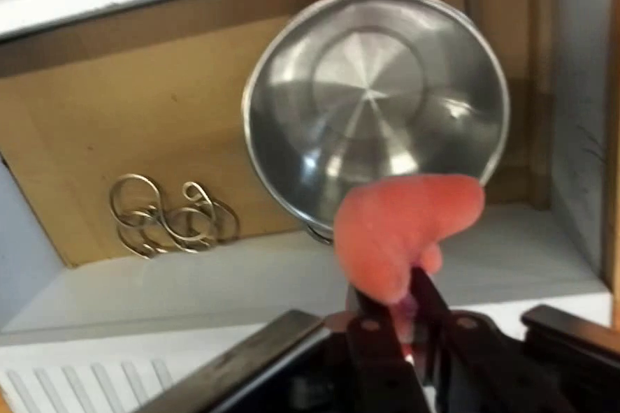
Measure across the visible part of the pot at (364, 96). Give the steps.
Real span ≈ 11.7 cm
Edges: (247, 151), (496, 57)
Span in the image = √((496 - 247)² + (151 - 57)²) = 266 px
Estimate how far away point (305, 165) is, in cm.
26.8
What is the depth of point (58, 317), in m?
0.300
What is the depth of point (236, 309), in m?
0.263
